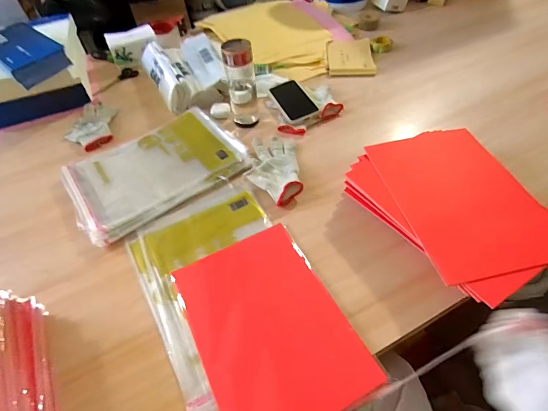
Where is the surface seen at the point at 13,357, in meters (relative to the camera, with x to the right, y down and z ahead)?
(-0.322, 0.188, 0.402)

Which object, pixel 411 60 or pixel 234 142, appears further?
pixel 411 60

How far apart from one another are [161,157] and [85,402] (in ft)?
1.539

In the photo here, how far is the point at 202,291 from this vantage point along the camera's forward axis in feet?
1.709

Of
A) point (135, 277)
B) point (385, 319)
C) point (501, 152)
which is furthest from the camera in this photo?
point (501, 152)

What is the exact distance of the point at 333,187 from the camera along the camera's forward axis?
2.138 feet

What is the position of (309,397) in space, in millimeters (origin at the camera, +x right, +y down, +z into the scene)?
(47, 252, 427)

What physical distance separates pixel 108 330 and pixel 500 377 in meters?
0.525

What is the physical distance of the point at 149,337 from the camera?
0.489 meters

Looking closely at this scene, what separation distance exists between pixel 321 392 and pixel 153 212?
0.421 m

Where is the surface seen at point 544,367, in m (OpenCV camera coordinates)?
(0.282, 0.169, 0.339)

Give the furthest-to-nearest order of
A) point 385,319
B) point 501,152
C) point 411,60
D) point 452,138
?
1. point 411,60
2. point 501,152
3. point 452,138
4. point 385,319

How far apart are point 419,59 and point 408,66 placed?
0.055 m

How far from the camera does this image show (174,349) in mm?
464

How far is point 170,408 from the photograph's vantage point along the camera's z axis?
420 mm

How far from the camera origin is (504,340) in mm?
374

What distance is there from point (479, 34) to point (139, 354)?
1304mm

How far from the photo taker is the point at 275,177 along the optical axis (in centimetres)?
67.0

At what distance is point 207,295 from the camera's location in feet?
1.689

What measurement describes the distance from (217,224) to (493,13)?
1275 mm

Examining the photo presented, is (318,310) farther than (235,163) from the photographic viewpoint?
No

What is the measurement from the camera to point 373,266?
53.7cm
